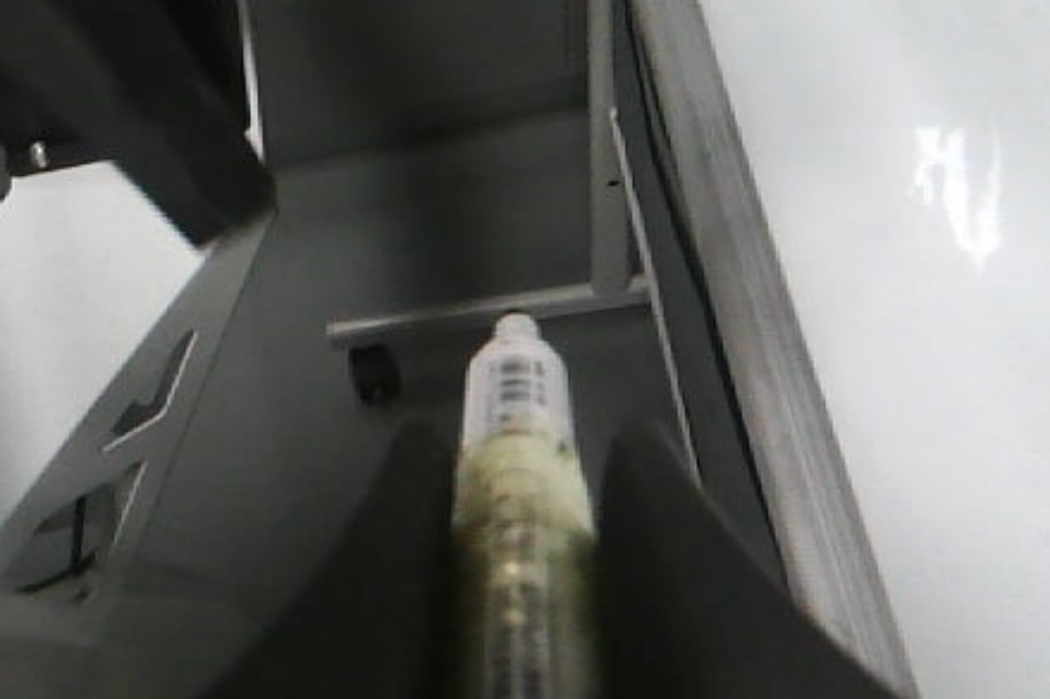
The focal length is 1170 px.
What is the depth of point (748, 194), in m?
0.31
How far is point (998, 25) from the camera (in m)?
0.32
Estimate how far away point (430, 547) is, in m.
0.09
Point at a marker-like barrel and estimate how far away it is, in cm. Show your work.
Location: (523, 471)
Edges: (457, 558), (592, 551)
Span in the image = sqrt((592 - 457)**2 + (558 - 551)**2) = 135 px
Real span ~ 1.1 cm
Depth = focal length * real span / span in the image = 1170 * 1.1 / 135 = 9.5 cm
